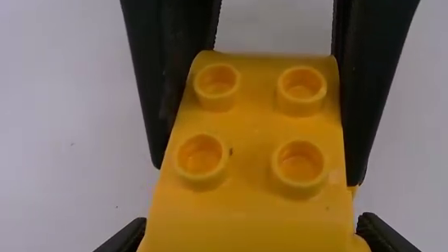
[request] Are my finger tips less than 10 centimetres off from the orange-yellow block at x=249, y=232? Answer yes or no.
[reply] yes
